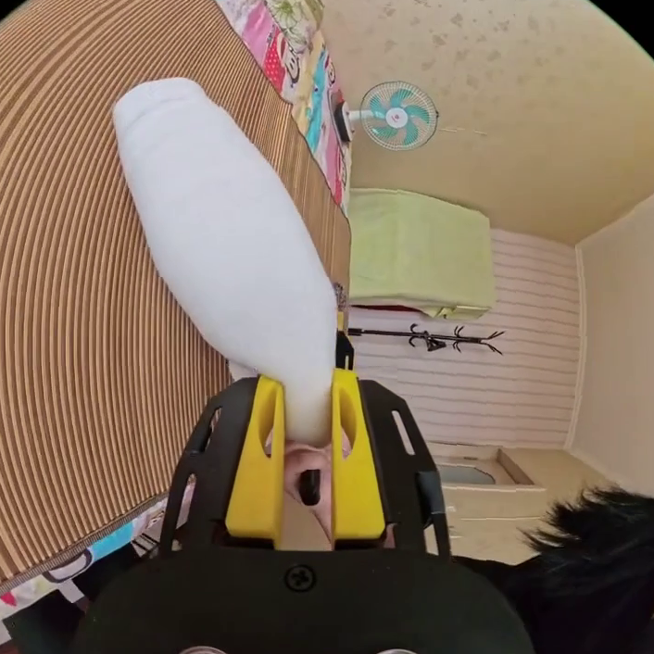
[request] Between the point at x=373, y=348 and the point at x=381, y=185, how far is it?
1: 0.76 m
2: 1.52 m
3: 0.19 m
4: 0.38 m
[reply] 2: 1.52 m
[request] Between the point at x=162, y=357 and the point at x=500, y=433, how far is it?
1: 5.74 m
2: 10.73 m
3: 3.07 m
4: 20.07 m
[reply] 3: 3.07 m
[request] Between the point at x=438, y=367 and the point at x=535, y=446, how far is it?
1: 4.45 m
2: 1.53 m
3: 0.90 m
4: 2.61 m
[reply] 2: 1.53 m
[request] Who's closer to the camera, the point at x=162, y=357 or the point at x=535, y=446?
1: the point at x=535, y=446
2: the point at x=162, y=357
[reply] 2: the point at x=162, y=357
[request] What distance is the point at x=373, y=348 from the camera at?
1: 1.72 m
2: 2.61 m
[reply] 2: 2.61 m
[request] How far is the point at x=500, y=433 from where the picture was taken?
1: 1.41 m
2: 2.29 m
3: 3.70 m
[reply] 2: 2.29 m
